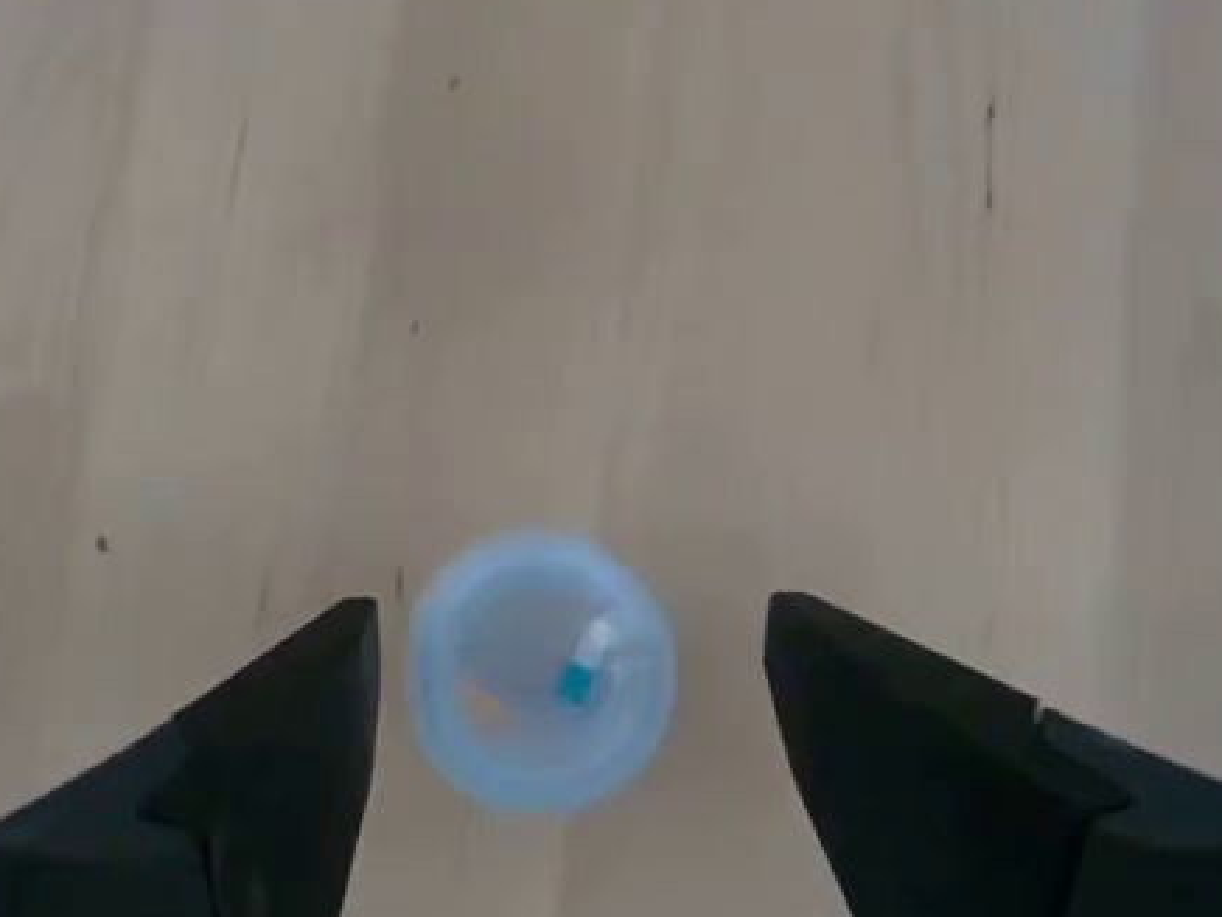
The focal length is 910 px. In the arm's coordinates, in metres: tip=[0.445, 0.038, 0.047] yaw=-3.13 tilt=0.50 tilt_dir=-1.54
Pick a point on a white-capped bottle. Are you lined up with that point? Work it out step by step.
White-capped bottle: at (542, 671)
Going straight down, the gripper lands at: (552, 624)
Offset right in the picture ≈ -0.002 m
Offset up in the picture ≈ -0.008 m
Picture right, in the arm's axes = (cos(yaw), sin(yaw)) = (cos(-3.13), sin(-3.13)) = (-1.000, -0.012)
Picture up, in the arm's axes = (-sin(yaw), cos(yaw)) = (0.012, -1.000)
Move = offset right × picture right + offset up × picture up = -0.002 × (-1.000, -0.012) + (-0.008) × (0.012, -1.000) = (0.002, 0.008) m
Target = tip + move = (0.445, 0.038) + (0.002, 0.008) = (0.447, 0.046) m
Distance to move = √(0.002² + 0.008²) = 0.008 m
Lined up (within 0.02 m)? 0.008 < 0.02, so yes
